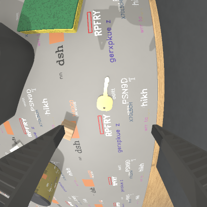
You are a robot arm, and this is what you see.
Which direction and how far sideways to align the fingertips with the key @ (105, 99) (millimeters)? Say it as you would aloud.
five millimetres to the left
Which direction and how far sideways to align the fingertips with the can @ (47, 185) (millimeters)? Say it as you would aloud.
one hundred thirty-six millimetres to the left
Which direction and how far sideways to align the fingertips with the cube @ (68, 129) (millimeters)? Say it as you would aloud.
seventy millimetres to the left
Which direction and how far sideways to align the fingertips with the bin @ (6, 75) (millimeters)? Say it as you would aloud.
one hundred fifty-three millimetres to the left
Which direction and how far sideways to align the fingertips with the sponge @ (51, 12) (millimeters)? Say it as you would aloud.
ninety-one millimetres to the left
